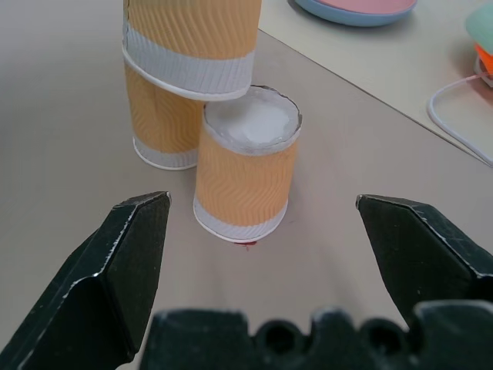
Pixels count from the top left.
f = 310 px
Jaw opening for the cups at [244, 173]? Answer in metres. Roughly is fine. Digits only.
0.06
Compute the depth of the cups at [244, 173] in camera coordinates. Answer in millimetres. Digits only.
174
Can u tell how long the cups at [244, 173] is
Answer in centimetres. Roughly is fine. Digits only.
11
